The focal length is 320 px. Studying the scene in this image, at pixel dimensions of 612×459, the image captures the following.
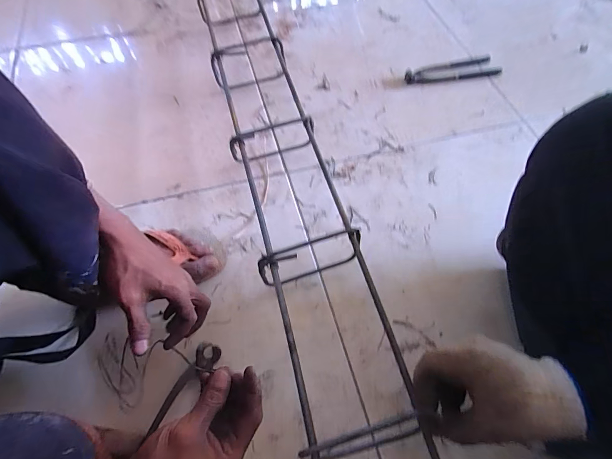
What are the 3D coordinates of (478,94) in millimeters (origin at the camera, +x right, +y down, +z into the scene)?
(365, -285, 676)

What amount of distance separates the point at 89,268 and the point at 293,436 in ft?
0.989

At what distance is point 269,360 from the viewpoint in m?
0.434

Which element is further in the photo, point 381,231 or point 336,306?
point 381,231

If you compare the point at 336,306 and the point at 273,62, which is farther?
the point at 273,62

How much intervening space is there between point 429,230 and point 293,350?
30.4 cm

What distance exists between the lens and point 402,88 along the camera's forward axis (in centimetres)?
68.6

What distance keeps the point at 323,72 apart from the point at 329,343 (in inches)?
22.42

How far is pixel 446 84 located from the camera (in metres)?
0.686

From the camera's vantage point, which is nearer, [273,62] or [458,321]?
[458,321]

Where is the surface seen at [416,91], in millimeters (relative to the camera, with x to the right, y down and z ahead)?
(233, -291, 679)

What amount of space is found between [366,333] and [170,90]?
0.621 meters

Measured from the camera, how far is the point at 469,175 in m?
0.583

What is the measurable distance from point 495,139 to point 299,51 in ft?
1.534

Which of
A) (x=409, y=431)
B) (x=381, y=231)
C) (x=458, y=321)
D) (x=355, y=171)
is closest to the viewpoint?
(x=409, y=431)

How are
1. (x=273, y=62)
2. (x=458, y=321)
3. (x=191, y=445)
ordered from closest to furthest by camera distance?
(x=191, y=445)
(x=458, y=321)
(x=273, y=62)

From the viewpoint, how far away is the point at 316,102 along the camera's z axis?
668mm

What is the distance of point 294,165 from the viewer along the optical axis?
0.590 m

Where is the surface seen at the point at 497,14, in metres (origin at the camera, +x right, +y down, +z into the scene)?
(0.492, -0.552, 0.824)

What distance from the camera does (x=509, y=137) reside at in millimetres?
628

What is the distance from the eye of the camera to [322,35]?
780mm

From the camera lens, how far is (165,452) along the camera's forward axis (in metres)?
0.256

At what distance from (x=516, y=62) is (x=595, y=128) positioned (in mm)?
568
